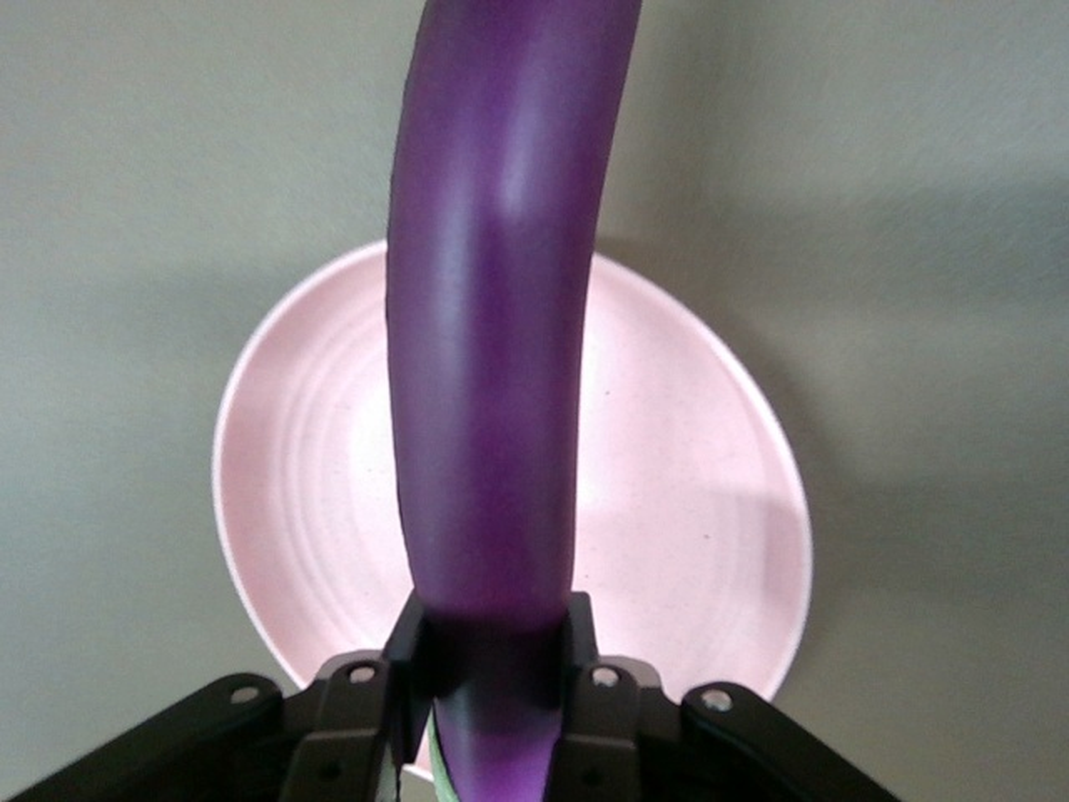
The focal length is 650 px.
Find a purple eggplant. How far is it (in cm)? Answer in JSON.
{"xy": [513, 91], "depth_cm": 9.6}
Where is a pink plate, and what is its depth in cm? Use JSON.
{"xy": [692, 542], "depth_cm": 20.7}
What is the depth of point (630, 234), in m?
0.194
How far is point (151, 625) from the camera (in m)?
0.296
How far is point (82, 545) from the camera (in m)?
0.293
